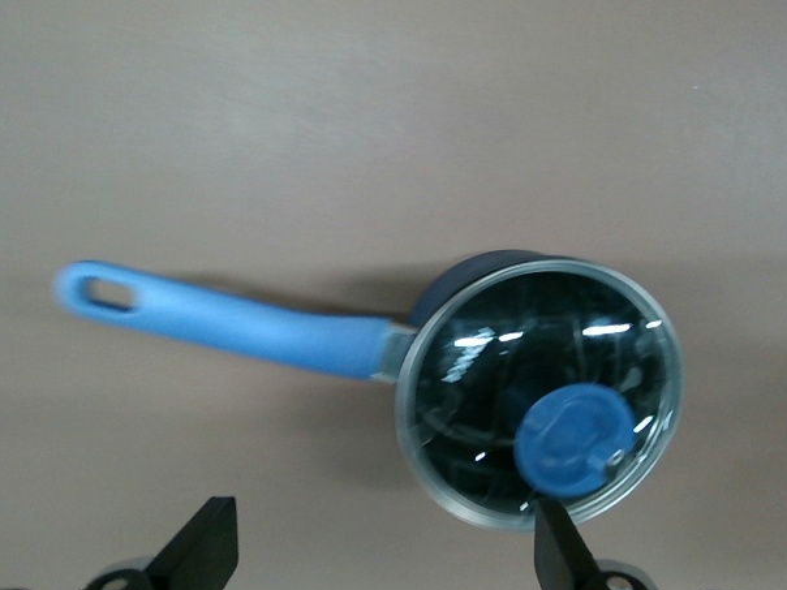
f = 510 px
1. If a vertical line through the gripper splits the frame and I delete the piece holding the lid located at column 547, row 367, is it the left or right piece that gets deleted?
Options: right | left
right
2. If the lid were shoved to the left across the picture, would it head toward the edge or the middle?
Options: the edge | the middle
the middle
